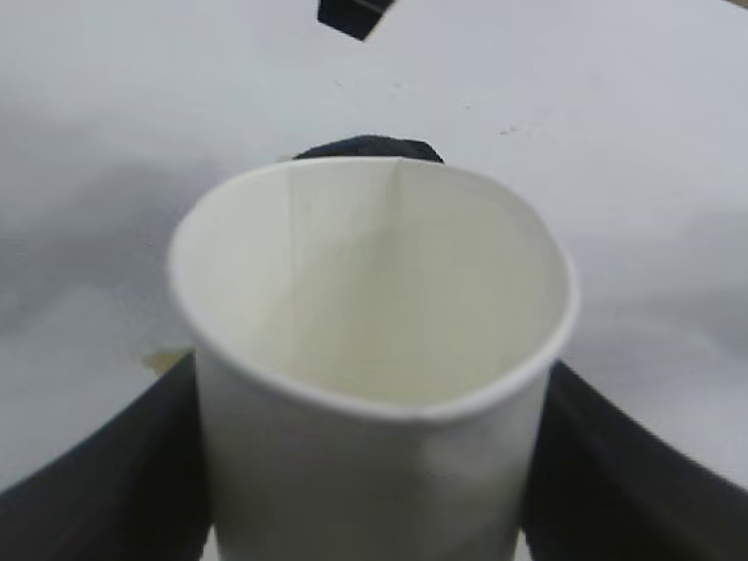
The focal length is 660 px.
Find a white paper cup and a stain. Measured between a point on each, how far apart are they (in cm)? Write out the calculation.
White paper cup: at (378, 458), depth ≈ 7.6 cm
Stain: at (155, 363), depth ≈ 30.3 cm
Difference across the image ≈ 10.6 cm
Depth difference = 30.3 - 7.6 = 22.7 cm
Distance = √(difference across the image² + depth difference²) = √(10.6² + 22.7²) = 25.1 cm
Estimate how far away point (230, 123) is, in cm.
39.1
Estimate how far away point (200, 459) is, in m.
0.10
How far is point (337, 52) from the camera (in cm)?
44.7
